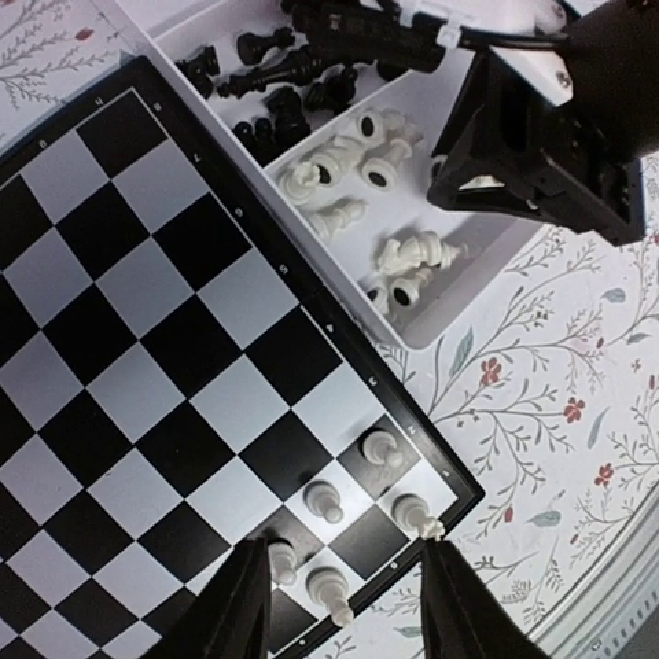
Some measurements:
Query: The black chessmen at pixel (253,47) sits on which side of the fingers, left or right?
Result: Left.
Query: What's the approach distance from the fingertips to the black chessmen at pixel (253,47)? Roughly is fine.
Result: Approx. 18cm.
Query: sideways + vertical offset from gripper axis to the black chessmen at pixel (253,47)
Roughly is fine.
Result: 5cm left / 12cm up.
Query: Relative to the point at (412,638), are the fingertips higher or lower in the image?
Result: Higher.
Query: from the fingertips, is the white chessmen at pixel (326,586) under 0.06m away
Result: No.
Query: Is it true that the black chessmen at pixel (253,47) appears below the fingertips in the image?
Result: No.
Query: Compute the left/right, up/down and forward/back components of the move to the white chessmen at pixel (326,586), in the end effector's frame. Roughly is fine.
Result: 1cm left / 11cm down / 6cm forward.
